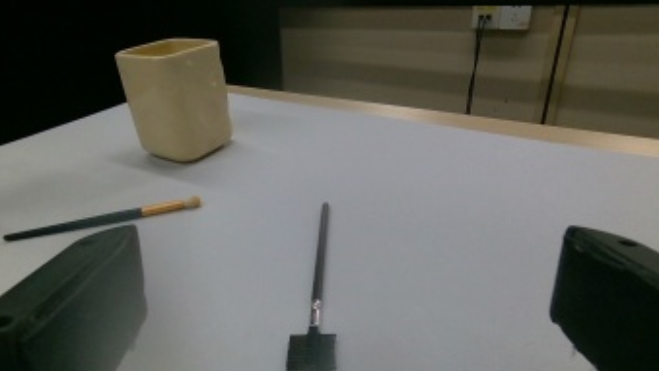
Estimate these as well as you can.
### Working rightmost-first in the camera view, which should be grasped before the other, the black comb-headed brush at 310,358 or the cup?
the black comb-headed brush

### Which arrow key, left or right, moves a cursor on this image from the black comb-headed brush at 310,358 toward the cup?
left

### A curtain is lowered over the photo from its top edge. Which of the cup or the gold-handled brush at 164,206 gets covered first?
the cup

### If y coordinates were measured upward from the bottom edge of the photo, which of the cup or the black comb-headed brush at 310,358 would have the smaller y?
the black comb-headed brush

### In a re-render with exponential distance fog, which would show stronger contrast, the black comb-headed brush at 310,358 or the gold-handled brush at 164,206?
the black comb-headed brush

